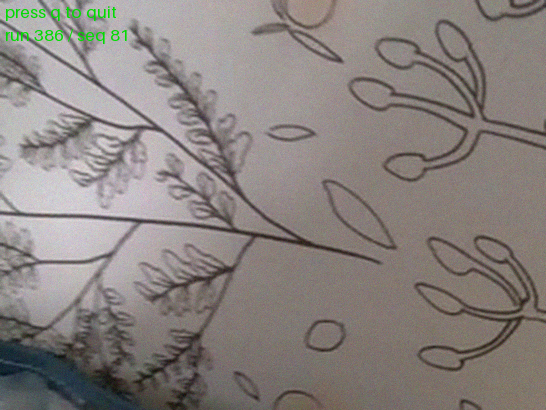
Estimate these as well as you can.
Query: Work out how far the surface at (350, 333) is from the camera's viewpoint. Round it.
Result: The surface at (350, 333) sits about 10 centimeters away.
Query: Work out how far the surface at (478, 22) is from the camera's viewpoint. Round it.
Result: That's 8 centimeters.
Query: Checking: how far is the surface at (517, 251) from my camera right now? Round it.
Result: 8 centimeters or so.
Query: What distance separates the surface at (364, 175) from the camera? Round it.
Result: 9 centimeters, roughly.
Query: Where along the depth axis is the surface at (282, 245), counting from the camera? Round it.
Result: The camera is 10 centimeters from the surface at (282, 245).
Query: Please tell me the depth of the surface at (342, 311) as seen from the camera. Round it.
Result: 10 centimeters, roughly.
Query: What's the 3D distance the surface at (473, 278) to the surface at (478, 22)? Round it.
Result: They're about 3 centimeters apart.
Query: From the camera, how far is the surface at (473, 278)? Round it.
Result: Estimated at 9 centimeters.
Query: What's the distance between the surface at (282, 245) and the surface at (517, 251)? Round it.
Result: Approximately 3 centimeters.
